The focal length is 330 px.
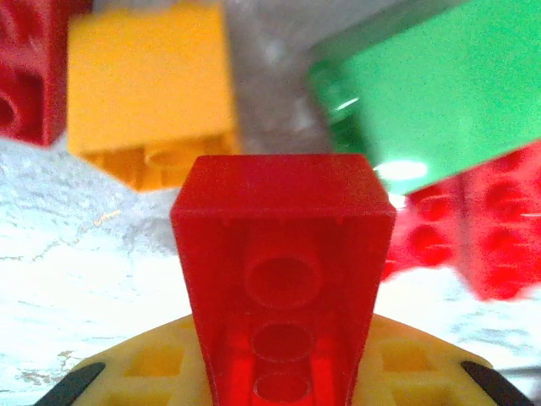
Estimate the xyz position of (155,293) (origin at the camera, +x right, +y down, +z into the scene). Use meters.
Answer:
(-0.044, 0.033, 0.121)

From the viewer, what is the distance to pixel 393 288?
0.130 meters

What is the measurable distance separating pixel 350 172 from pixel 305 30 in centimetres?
4.5

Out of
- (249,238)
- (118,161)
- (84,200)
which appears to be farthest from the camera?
(84,200)

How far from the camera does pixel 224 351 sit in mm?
65

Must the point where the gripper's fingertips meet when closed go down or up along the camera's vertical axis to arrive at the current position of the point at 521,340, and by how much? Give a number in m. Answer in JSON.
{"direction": "down", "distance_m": 0.029}

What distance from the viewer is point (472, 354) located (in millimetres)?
64

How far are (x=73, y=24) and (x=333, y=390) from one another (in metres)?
0.093

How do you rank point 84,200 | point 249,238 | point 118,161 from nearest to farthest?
point 249,238, point 118,161, point 84,200

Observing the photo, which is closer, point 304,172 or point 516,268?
point 304,172

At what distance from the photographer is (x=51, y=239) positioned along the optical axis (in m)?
0.106

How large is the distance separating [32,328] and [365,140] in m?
0.139

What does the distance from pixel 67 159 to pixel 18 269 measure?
0.048 metres

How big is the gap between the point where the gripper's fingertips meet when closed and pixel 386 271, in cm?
3.5

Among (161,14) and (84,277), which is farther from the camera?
(84,277)

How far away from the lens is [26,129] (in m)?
0.068

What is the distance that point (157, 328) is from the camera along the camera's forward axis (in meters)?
0.078

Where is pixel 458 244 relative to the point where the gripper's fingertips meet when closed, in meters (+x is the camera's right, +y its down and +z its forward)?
(0.058, -0.022, 0.013)

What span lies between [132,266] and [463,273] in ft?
0.376

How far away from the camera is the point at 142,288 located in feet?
0.392

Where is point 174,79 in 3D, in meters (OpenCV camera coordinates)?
(-0.019, -0.024, 0.064)

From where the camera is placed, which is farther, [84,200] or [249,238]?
[84,200]

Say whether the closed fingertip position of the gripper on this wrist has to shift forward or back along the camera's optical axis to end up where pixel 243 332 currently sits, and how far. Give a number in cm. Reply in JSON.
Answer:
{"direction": "back", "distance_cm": 2.9}

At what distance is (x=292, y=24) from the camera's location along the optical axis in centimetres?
8.1

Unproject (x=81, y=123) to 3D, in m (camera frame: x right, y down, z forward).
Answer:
(-0.037, -0.015, 0.062)

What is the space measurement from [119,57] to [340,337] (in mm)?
70

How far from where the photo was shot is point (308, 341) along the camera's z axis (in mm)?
65
